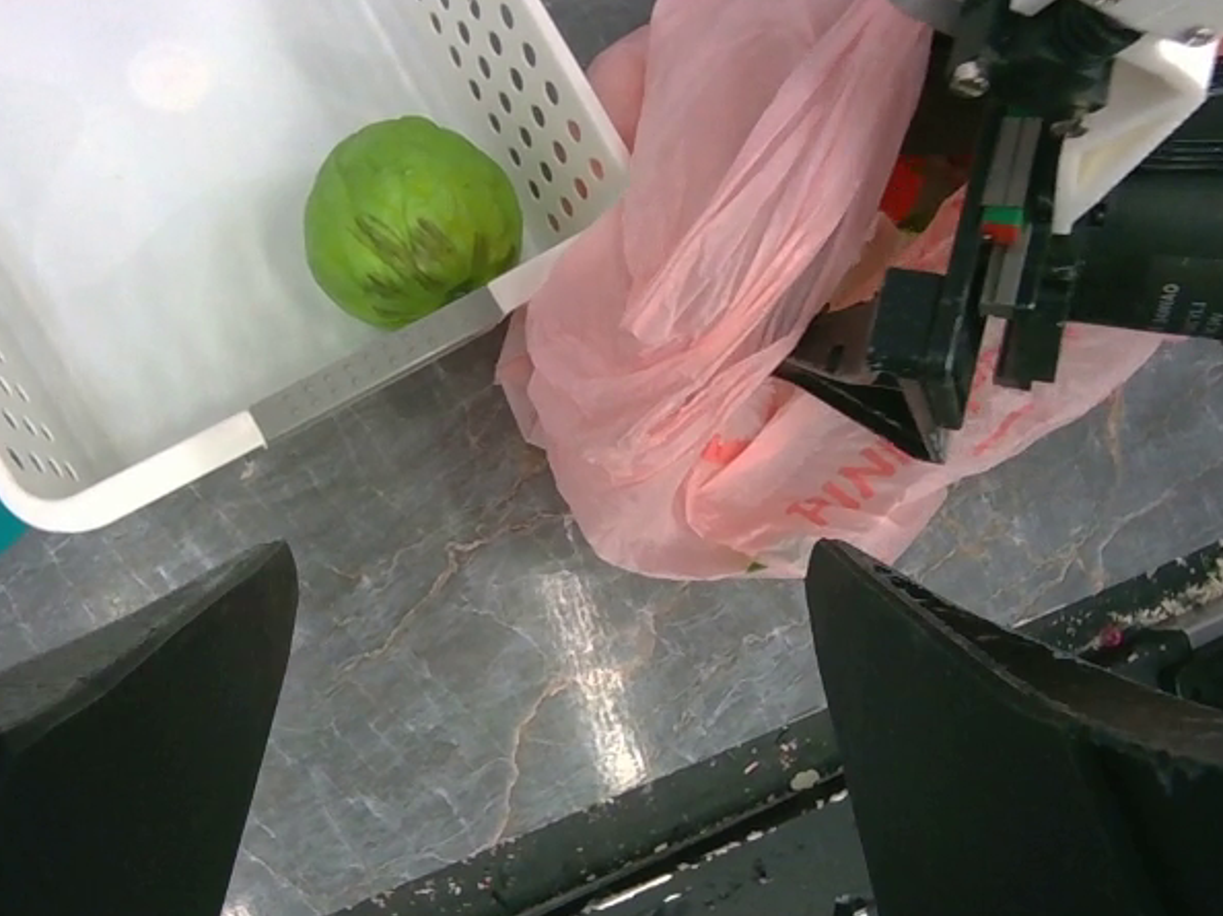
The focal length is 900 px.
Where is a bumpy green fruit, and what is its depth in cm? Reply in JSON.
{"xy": [410, 204], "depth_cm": 27.5}
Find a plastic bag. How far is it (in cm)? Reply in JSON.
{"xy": [738, 492], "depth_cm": 29.2}
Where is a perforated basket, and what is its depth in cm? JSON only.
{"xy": [58, 122], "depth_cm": 31.8}
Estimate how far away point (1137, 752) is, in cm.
6.7
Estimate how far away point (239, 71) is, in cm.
33.8
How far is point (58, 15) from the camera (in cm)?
32.3
